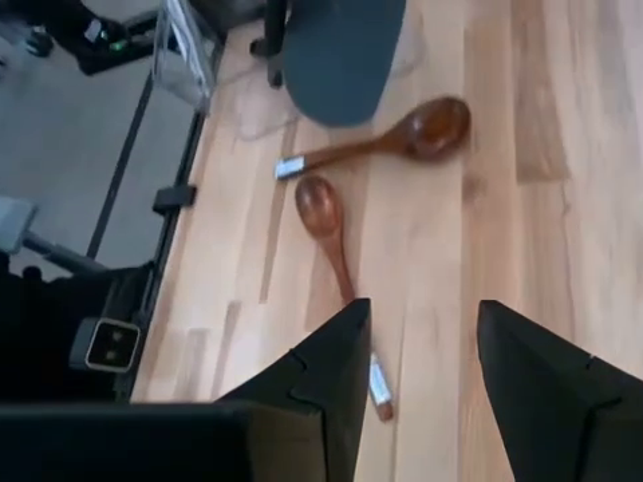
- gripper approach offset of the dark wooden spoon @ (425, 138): 28.1 centimetres
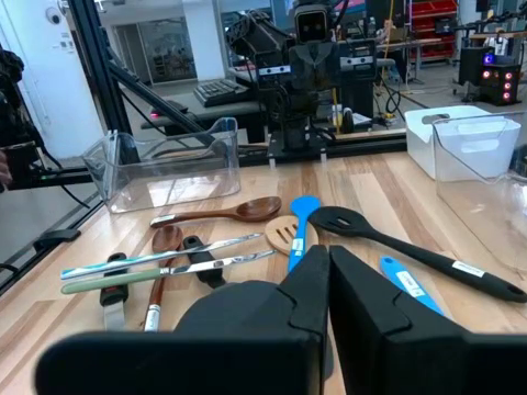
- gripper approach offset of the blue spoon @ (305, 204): 40.2 centimetres
